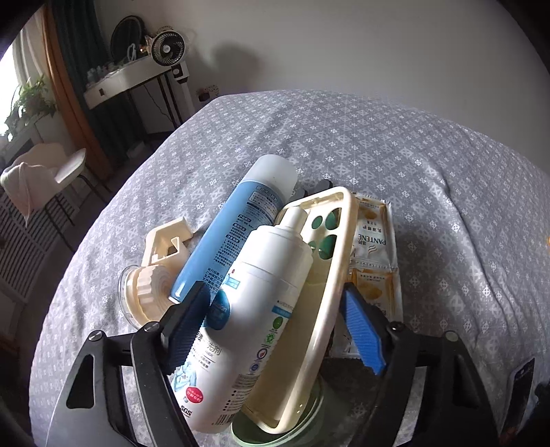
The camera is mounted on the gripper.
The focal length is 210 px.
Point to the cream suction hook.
155,272
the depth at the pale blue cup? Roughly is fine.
This image doesn't seem to have a pale blue cup in it.
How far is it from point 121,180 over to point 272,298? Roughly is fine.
152 cm
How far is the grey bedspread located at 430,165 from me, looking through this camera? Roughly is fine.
24 cm
